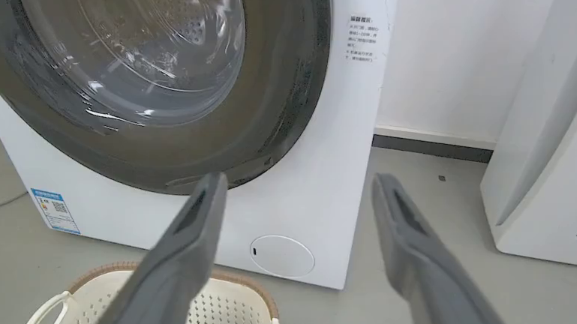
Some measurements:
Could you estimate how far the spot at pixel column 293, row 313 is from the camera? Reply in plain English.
Around 25.5 in.
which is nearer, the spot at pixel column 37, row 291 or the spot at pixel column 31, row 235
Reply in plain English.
The spot at pixel column 37, row 291 is in front.
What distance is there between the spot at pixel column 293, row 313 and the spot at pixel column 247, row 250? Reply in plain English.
Estimated: 5.4 in.
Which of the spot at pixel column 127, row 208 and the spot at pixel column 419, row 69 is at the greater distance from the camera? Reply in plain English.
The more distant is the spot at pixel column 419, row 69.
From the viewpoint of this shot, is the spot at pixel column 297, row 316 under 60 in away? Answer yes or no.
Yes.
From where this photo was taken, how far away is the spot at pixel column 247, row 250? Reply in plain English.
About 25.2 in from the camera.
